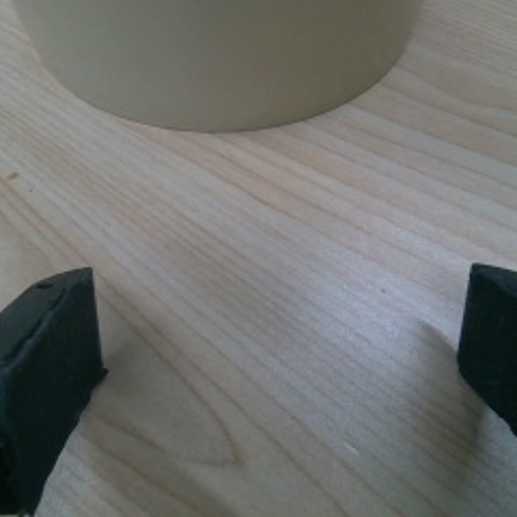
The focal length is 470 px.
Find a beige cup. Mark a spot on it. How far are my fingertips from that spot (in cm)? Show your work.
Where the fingertips would meet: pixel (277, 285), depth ≈ 11.2 cm
Beige cup: pixel (201, 65), depth ≈ 11.6 cm
Ahead = object depth - fingertip depth = 11.6 - 11.2 = 0.4 cm
Right of the fingertips ≈ -1.8 cm
Down from the fingertips ≈ -5.4 cm
Straight-line distance = √(ahead² + right² + down²) = √(0.4² + (-1.8)² + (-5.4)²) = 5.7 cm
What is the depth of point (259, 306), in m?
0.109
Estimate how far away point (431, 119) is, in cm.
13.8
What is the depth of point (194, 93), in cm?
12.3
